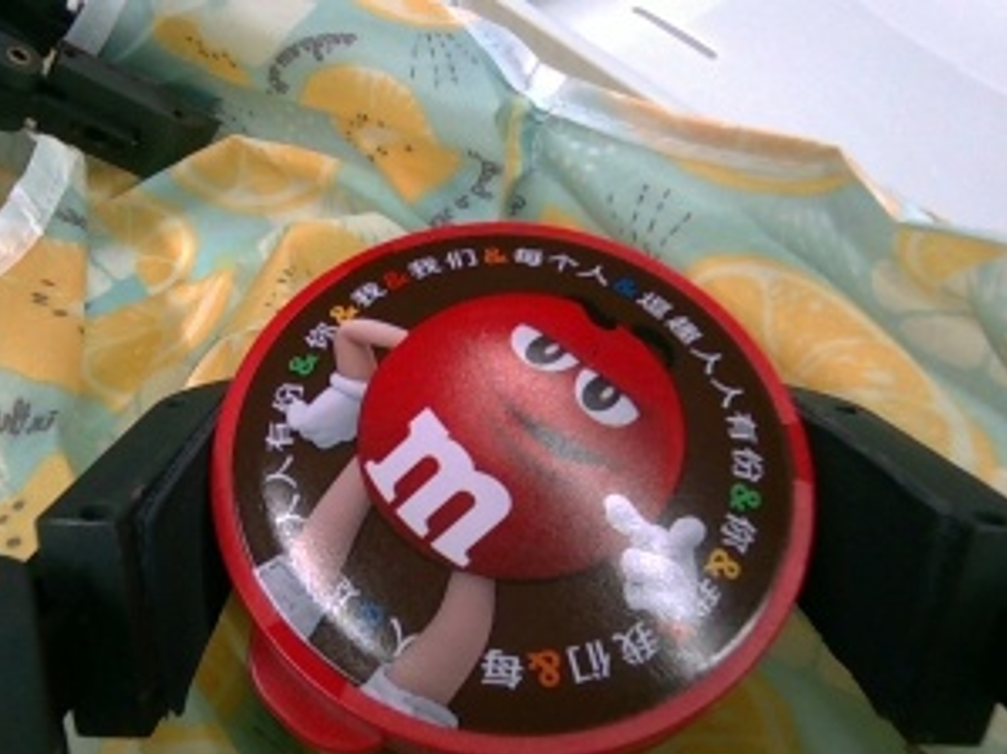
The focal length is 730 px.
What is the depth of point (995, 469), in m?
0.11
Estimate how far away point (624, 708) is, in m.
0.07
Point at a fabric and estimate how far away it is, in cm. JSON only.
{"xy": [35, 287], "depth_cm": 11.5}
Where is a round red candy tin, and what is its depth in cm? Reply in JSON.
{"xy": [513, 459], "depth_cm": 8.3}
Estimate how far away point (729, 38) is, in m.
0.23
